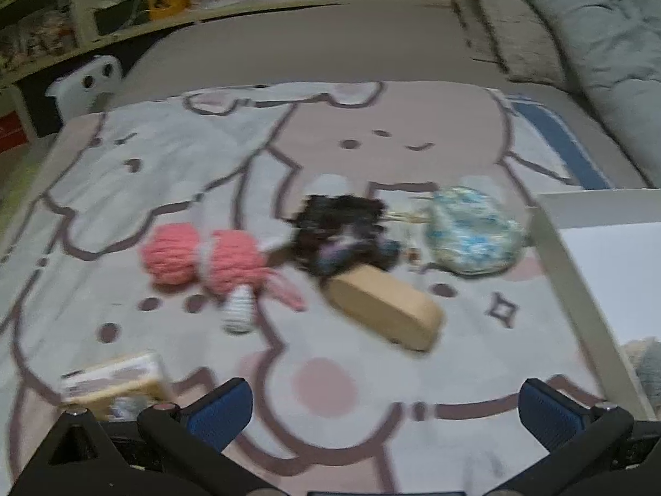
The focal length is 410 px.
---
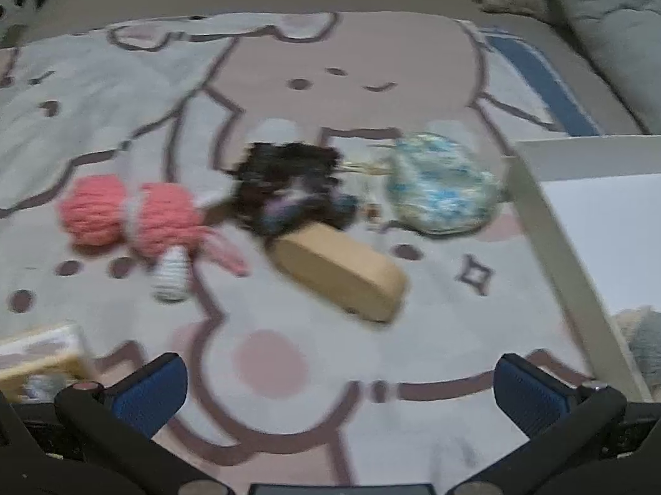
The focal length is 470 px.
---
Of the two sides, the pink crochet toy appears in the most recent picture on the left.
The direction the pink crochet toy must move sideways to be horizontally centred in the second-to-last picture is right.
